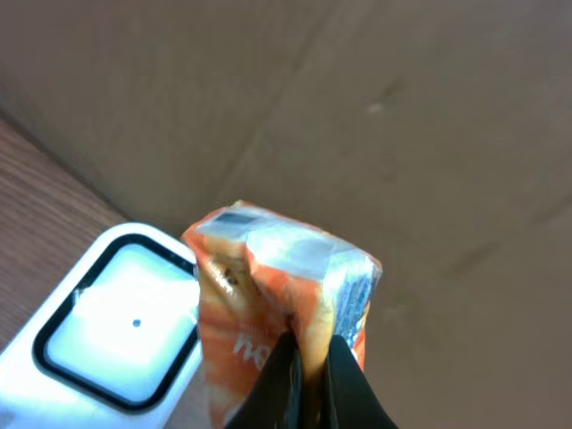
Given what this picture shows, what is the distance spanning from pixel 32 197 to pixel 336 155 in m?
0.245

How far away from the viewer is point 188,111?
0.250 meters

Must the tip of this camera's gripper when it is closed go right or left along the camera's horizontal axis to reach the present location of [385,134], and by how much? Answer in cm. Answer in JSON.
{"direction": "right", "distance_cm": 4.3}

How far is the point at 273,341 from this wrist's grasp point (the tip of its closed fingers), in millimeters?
12

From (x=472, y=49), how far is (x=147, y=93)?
198 millimetres

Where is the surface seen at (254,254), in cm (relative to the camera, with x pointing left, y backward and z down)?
(0.8, -9.7, 1.0)

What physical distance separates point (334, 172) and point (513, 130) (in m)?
0.094

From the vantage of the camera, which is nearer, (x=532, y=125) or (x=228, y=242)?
(x=228, y=242)

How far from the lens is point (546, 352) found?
0.720 feet

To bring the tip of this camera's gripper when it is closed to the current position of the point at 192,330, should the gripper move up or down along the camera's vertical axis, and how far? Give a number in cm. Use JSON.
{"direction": "down", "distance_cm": 3.2}

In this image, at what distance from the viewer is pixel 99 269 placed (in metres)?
0.222

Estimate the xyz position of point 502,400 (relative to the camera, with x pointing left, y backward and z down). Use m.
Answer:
(-0.152, -0.259, 0.131)

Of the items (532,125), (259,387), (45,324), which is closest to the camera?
(259,387)

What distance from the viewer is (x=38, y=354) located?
0.660 ft

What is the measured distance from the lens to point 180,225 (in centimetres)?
31.9

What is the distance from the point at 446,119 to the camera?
0.175 metres

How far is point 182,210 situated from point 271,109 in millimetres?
127

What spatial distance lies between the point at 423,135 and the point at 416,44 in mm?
42

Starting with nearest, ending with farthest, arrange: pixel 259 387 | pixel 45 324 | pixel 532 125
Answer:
pixel 259 387
pixel 532 125
pixel 45 324

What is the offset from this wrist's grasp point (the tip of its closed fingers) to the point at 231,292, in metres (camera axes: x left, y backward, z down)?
(0.022, -0.010, -0.014)

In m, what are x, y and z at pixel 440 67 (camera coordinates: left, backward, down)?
(-0.068, -0.164, -0.065)

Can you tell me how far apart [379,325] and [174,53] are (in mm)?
225

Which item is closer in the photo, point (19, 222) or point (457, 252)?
point (457, 252)

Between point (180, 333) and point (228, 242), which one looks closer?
point (228, 242)

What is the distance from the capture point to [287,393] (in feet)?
0.222

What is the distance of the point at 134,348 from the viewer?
0.704ft

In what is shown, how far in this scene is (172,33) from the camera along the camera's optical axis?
0.223 metres
